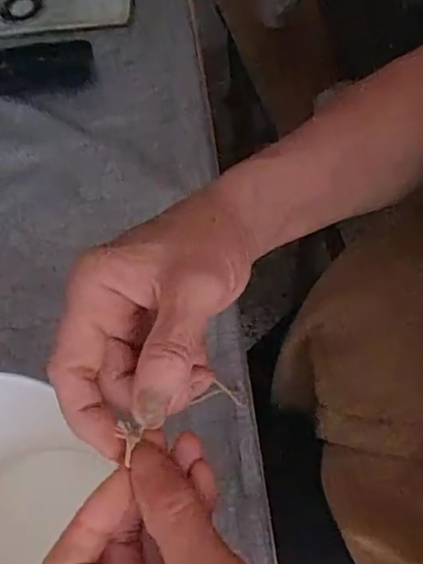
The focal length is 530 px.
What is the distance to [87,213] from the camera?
0.48 m

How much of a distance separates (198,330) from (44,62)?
42.8 centimetres

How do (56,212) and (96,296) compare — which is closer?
(96,296)

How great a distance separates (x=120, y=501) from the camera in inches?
8.45

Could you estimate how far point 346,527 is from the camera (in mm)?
359

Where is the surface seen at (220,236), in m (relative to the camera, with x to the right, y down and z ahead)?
(0.004, -0.022, 0.252)

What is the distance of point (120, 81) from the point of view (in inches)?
20.99

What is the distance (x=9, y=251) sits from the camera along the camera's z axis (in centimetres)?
46.3

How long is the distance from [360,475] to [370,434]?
30mm

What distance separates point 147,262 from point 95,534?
0.379 ft

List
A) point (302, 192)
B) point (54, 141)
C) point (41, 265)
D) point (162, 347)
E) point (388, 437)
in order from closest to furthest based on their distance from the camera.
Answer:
point (162, 347), point (302, 192), point (388, 437), point (41, 265), point (54, 141)

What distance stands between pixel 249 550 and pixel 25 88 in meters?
0.47

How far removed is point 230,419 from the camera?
37.7 cm

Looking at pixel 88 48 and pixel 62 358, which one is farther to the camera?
pixel 88 48

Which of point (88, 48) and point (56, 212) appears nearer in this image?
point (56, 212)

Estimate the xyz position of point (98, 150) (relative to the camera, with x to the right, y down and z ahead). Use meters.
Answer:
(-0.106, -0.125, 0.499)

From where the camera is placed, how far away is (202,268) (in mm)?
234

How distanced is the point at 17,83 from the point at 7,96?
0.02 m

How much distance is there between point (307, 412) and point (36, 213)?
29.3cm

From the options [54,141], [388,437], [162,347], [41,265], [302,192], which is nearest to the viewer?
[162,347]

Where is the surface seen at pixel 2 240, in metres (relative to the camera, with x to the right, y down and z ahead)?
(-0.187, -0.037, 0.471)

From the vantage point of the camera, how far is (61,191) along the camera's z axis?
1.589 feet

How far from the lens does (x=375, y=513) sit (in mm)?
355
